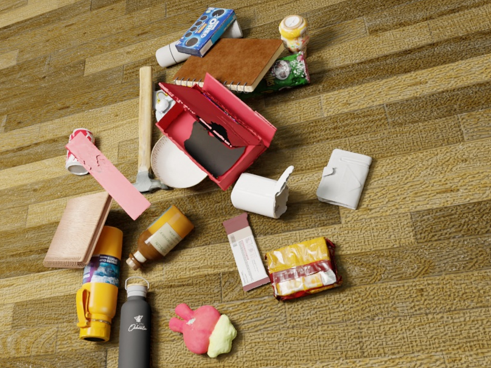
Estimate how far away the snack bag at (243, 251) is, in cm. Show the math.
Edges: (233, 217), (257, 287)
Real size ≈ 14.8 cm
Size in pixels = √((257 - 233)² + (287 - 217)²) = 74 px
Focal length ≈ 560 px
Depth = focal length · real size / size in pixels = 560 · 14.8 / 74 = 112.0 cm
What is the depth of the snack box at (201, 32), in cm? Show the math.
Edges: (228, 8), (185, 54)
Real size ≈ 15.1 cm
Size in pixels = √((228 - 185)² + (54 - 8)²) = 63 px
Depth = focal length · real size / size in pixels = 560 · 15.1 / 63 = 134.2 cm
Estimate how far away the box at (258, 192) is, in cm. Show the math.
Edges: (230, 193), (288, 193)
Real size ≈ 11.4 cm
Size in pixels = 288 - 230 = 58 px
Depth = focal length · real size / size in pixels = 560 · 11.4 / 58 = 110.1 cm
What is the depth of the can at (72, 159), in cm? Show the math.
Edges: (84, 128), (75, 175)
Real size ≈ 11.9 cm
Size in pixels = √((84 - 75)² + (175 - 128)²) = 48 px
Depth = focal length · real size / size in pixels = 560 · 11.9 / 48 = 138.8 cm
